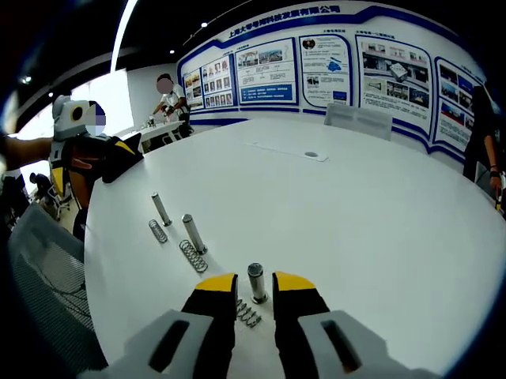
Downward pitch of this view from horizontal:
31 deg
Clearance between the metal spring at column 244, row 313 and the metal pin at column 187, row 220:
3.0 inches
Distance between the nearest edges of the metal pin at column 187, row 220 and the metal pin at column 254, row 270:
3.3 inches
